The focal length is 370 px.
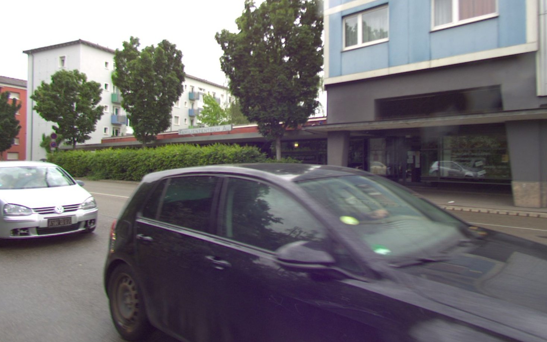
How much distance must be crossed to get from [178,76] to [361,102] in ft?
61.5

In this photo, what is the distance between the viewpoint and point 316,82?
19.0 meters

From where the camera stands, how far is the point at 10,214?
617 centimetres

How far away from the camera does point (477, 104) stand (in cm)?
1604

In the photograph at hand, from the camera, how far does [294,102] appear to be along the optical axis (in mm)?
19287

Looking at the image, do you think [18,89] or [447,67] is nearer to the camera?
[447,67]

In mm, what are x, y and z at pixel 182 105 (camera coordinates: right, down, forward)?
(-14927, -10430, 60821)

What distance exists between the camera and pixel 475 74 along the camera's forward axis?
12.2 meters

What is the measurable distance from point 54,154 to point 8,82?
46949mm

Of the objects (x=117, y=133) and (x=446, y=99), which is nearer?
(x=446, y=99)

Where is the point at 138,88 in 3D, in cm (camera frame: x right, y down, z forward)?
(-959, -573, 2622)

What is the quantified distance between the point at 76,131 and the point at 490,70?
35.8 metres

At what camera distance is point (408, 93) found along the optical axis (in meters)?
13.7

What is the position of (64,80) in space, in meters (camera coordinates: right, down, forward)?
(-19.81, -8.34, 34.95)

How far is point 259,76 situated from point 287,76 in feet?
5.03

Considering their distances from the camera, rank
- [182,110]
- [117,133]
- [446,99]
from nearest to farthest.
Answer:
[446,99] → [117,133] → [182,110]

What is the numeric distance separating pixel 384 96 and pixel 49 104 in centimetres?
3196

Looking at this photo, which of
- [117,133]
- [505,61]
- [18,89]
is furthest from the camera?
[18,89]

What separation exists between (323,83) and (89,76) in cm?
3904

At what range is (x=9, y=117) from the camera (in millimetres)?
48484

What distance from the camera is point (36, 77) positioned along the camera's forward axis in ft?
156

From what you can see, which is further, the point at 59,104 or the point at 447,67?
the point at 59,104

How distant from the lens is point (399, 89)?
552 inches
